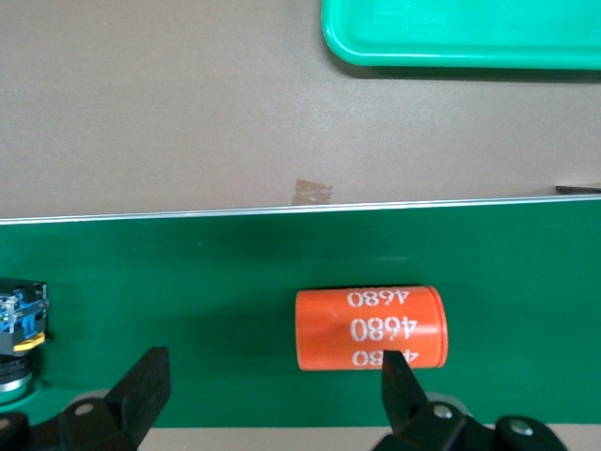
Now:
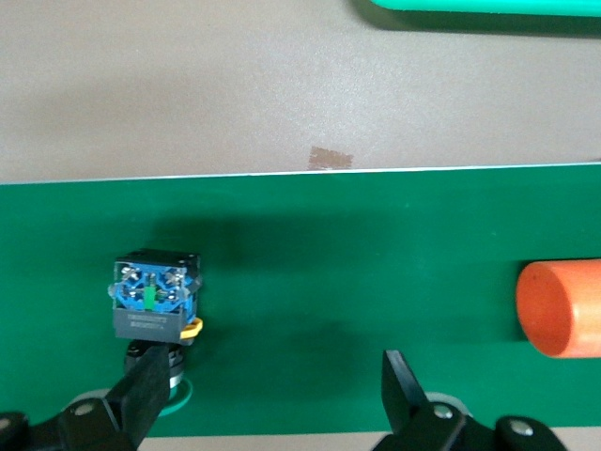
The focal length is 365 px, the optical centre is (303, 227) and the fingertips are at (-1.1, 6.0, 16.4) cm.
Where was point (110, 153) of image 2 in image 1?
[125, 187]
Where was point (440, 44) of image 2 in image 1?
[406, 90]
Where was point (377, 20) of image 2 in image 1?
[350, 70]
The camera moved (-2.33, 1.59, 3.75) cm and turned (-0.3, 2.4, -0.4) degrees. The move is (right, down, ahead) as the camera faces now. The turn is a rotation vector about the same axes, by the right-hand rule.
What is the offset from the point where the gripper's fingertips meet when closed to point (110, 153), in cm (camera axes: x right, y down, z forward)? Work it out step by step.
Match in image 1: (125, 187)
Lens distortion: small
Corrected for the turn = (125, 187) rotated by (0.3, -2.4, 0.4) degrees = (106, 183)
Shift in y = 183 - 153 = 30 px
Pixels from centre = 183 - 227 = -44 px
Depth = (focal length * move down - pixels from centre * move ahead) / shift = (365 * 1.59 - (-44) * 3.75) / 30 = (580.35 - (-165)) / 30 = 745.35 / 30 = 24.8 cm
Right of the camera = (x - centre x) * depth / focal length = (110 - 303) * 24.8 / 365 = -13.1 cm
Down from the camera = (y - centre y) * depth / focal length = (153 - 227) * 24.8 / 365 = -5.0 cm
Offset = (right, down, depth) - fingertips = (-13.1, -5.0, 24.8) - (-1.1, 6.0, 16.4) = (-12.0, -11.0, 8.4) cm
Would the fingertips close on that exact spot? no
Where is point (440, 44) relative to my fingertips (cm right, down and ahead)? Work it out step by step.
Match in image 1: (406, 90)
Lens distortion: small
Corrected for the turn = (406, 90) rotated by (0.3, -2.4, 0.4) degrees = (391, 90)
Shift in x = 391 - 440 = -49 px
Pixels from centre = 391 - 303 = 88 px
Depth = (focal length * move right - pixels from centre * move ahead) / shift = (365 * (-2.33) - 88 * 3.75) / (-49) = (-850.45 - 330) / (-49) = -1180.45 / (-49) = 24.1 cm
Right of the camera ≈ 9.2 cm
Down from the camera ≈ -12.2 cm
Offset = (right, down, depth) - fingertips = (9.2, -12.2, 24.1) - (-1.1, 6.0, 16.4) = (10.3, -18.2, 7.7) cm
Would the fingertips close on that exact spot? no
